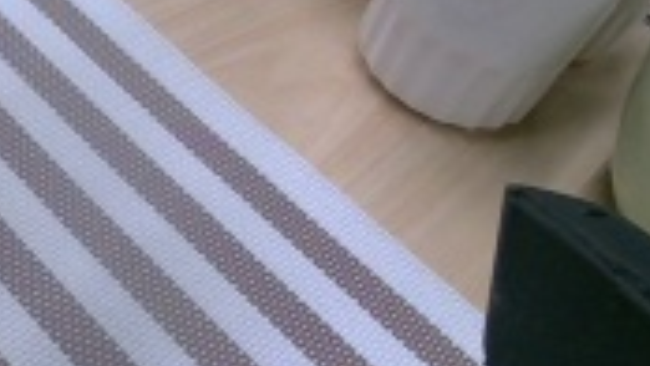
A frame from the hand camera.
Of the spot at pixel (54, 345) and the spot at pixel (326, 323), the more distant from the viewpoint is the spot at pixel (326, 323).
As the crow flies, the striped mat at (143, 300) to the spot at pixel (461, 330) is 8.3 centimetres.
From the spot at pixel (304, 278) to the spot at pixel (5, 28) it is 11.7 centimetres.
The vector from the spot at pixel (326, 323) to the spot at pixel (199, 110) has a length of 7.5 centimetres.
